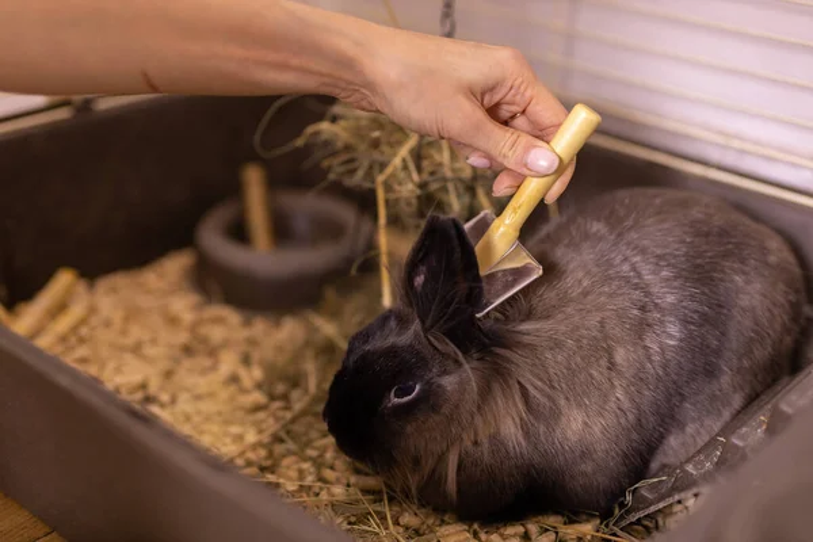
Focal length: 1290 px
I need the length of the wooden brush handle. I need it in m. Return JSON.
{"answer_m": 0.130}
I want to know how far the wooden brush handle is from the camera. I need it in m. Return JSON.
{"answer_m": 0.857}
